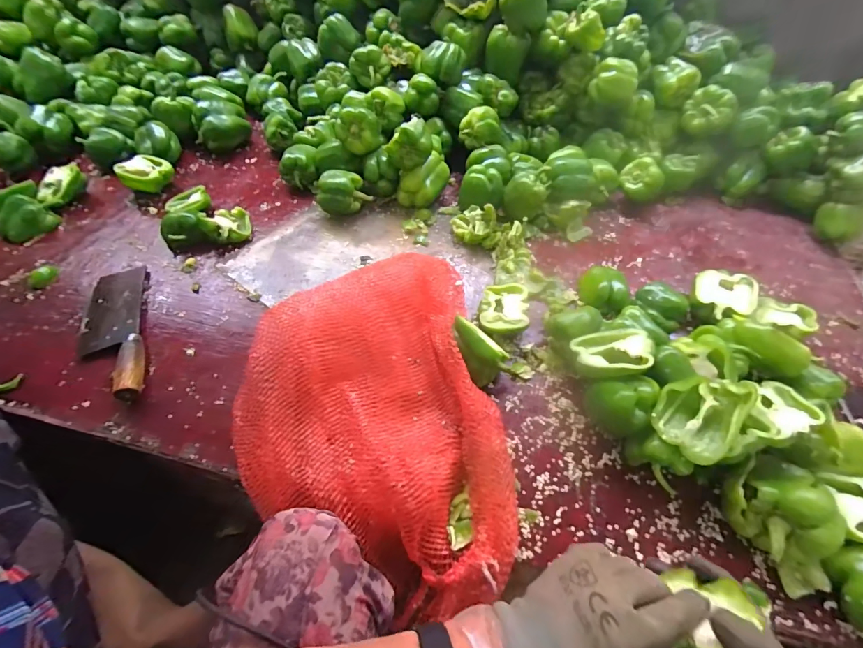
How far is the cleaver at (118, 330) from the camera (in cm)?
59.6
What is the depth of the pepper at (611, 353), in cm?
55.9
